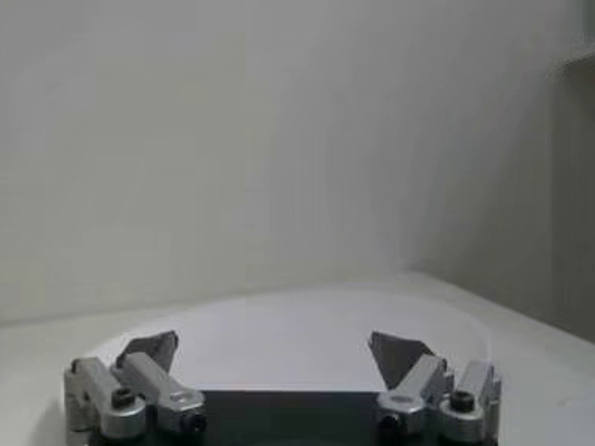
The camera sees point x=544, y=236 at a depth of 31.9 inches.
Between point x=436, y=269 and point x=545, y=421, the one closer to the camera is point x=545, y=421.
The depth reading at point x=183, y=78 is 26.9 inches.
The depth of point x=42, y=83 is 25.6 inches.
